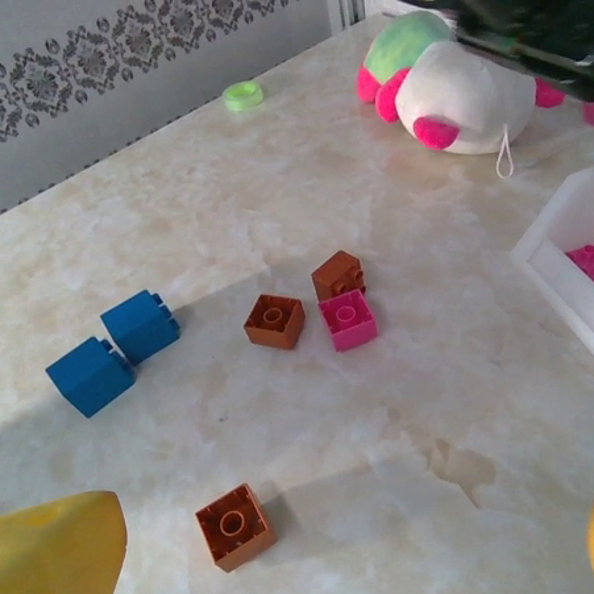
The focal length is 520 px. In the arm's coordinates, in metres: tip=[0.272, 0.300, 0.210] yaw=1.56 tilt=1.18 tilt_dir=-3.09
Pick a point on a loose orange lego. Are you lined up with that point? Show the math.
Loose orange lego: at (233, 526)
Spot straight below the gripper: below the picture
Offset right in the picture ≈ -0.095 m
Offset up in the picture ≈ 0.068 m
Picture right, in the arm's axes = (cos(yaw), sin(yaw)) = (cos(1.56), sin(1.56)) = (0.011, 1.000)
Picture up, in the arm's axes = (-sin(yaw), cos(yaw)) = (-1.000, 0.011)
Move = offset right × picture right + offset up × picture up = -0.095 × (0.011, 1.000) + 0.068 × (-1.000, 0.011) = (-0.069, -0.094) m
New position = tip + move = (0.272, 0.300) + (-0.069, -0.094) = (0.203, 0.206) m
Distance to move = √((-0.069)² + (-0.094)²) = 0.117 m
Lined up (within 0.02 m)? 0.117 ≥ 0.02, so no
